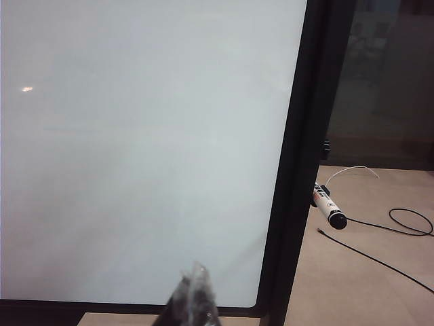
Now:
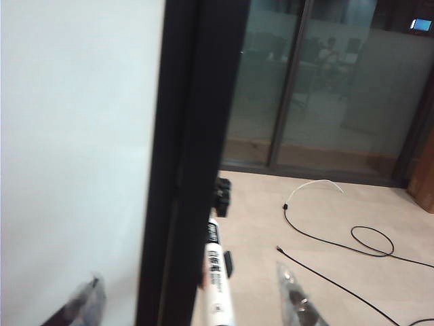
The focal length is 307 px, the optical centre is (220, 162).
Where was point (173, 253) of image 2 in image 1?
[298, 180]
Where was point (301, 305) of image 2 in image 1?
on the gripper
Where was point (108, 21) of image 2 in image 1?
[271, 53]
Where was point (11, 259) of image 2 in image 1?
[203, 189]
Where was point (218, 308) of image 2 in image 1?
[330, 204]
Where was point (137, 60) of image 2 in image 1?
[283, 72]
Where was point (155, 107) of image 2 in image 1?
[291, 96]
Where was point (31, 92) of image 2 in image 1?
[228, 93]
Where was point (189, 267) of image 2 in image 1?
[306, 189]
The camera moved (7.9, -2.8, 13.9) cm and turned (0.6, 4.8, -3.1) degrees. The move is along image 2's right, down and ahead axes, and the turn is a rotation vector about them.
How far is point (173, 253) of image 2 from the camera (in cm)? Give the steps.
Match in image 1: (298, 180)
Lens distortion: small
With the camera's turn undone = (298, 180) rotated by (-0.6, -4.8, 3.1) degrees = (270, 186)
Disparity in x = 270 - 173 = 97 px
Pixels from centre = 270 - 220 = 50 px
Depth = (focal length * move right - pixels from centre * move ahead) / disparity = (307 * 7.9 - 50 * 13.9) / 97 = (2425.3 - 695) / 97 = 1730.3 / 97 = 17.8 cm
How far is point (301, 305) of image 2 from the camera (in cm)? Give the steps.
Match in image 1: it moves with the camera, so can't triangulate
Depth ~ 8.3 cm
